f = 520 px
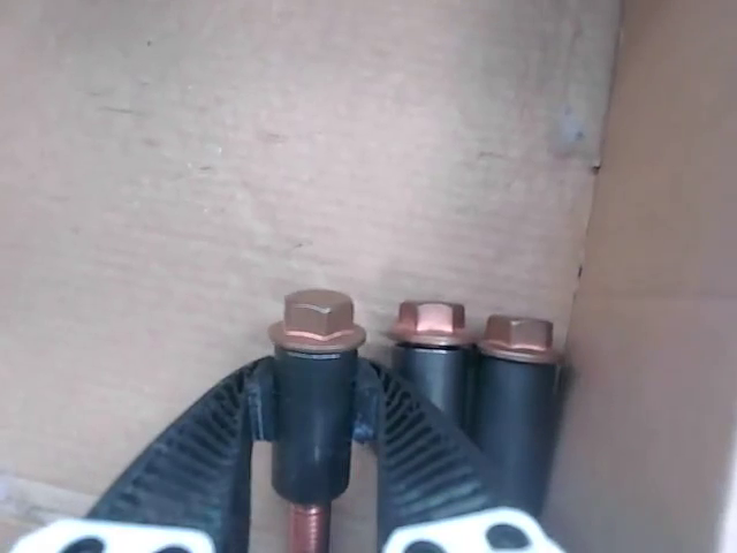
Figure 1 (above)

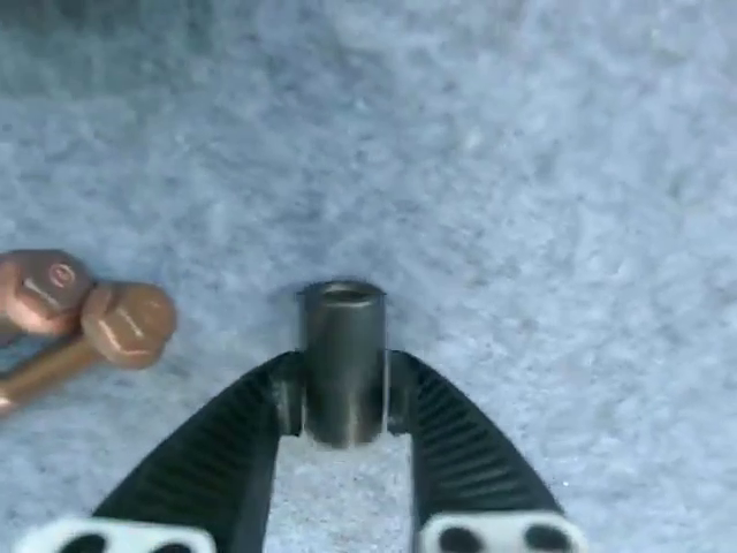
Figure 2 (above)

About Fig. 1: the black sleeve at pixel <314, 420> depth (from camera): 11.4 centimeters
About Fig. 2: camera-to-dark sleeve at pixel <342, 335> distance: 10.4 centimeters
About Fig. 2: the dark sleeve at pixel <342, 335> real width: 1.7 centimeters
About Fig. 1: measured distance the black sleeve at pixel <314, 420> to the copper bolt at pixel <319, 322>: 2.2 centimeters
